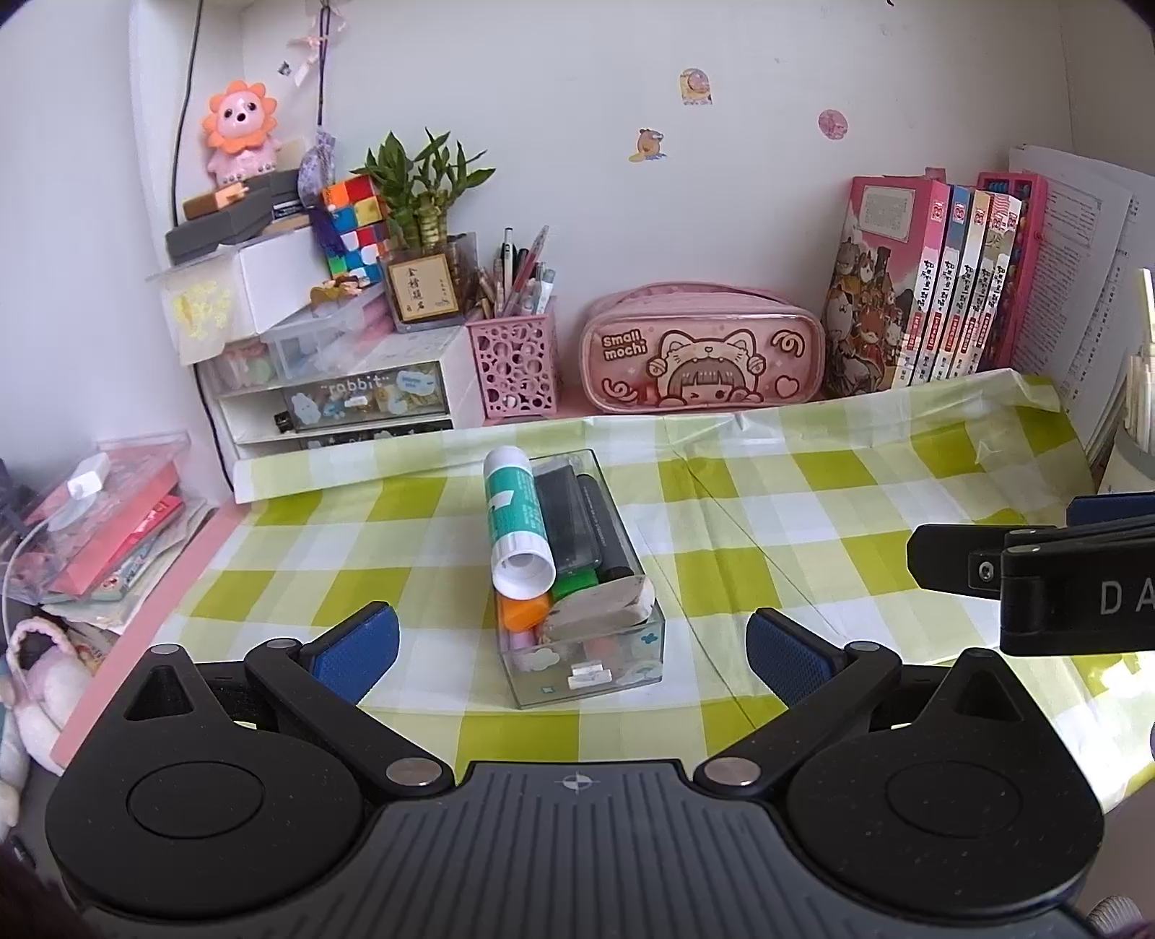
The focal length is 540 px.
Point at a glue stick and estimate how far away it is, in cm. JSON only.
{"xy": [523, 572], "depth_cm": 24.9}
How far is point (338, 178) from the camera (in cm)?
43.2
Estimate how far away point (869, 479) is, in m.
0.37
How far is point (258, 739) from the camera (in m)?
0.06
